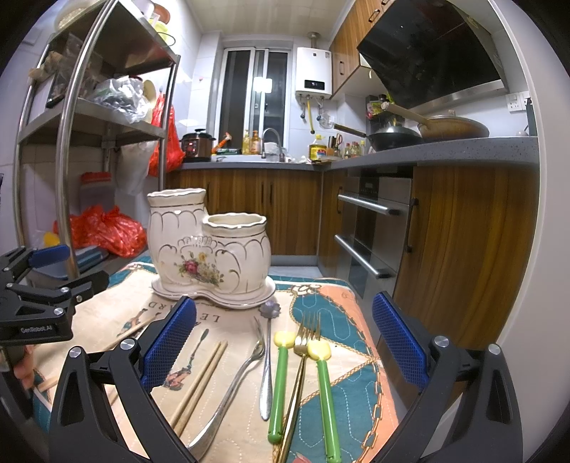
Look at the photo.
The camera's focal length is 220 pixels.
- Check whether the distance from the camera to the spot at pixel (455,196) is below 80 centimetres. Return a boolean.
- True
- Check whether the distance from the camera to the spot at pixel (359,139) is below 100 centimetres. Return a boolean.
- False
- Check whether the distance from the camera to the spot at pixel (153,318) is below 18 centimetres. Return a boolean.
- False
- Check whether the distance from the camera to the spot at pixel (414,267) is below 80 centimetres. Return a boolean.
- True
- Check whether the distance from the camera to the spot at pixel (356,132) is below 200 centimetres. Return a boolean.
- True
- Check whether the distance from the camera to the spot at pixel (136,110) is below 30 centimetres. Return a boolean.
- False
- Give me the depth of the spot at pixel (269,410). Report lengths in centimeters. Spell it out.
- Thirteen centimetres.
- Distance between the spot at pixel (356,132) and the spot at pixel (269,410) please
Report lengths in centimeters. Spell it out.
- One hundred twenty-one centimetres.
